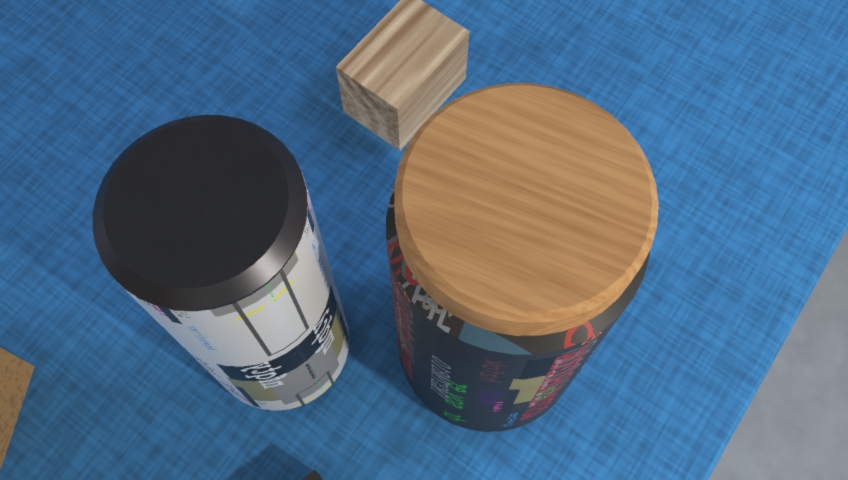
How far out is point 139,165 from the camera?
208 millimetres

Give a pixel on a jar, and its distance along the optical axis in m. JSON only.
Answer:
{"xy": [514, 249], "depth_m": 0.194}

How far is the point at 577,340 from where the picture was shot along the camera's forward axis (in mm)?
206

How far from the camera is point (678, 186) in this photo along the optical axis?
355 mm

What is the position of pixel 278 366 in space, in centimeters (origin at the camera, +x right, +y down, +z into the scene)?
(-4.5, 3.9, 25.9)

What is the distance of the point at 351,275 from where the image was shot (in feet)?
1.115

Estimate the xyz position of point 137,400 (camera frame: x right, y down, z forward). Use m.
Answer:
(-0.109, 0.061, 0.321)

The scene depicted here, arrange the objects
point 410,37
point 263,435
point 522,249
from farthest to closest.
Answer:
point 410,37, point 263,435, point 522,249

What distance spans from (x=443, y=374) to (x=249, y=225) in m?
0.079

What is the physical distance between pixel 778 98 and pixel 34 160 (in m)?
0.324

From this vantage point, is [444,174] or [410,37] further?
[410,37]

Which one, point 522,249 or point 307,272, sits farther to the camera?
point 307,272

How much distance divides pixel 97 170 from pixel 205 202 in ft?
0.579

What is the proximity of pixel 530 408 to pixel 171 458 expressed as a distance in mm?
136

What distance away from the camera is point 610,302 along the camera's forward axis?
19.8 centimetres

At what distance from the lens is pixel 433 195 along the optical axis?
0.199 m

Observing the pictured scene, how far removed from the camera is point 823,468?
4.003 feet

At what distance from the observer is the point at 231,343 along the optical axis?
0.227m
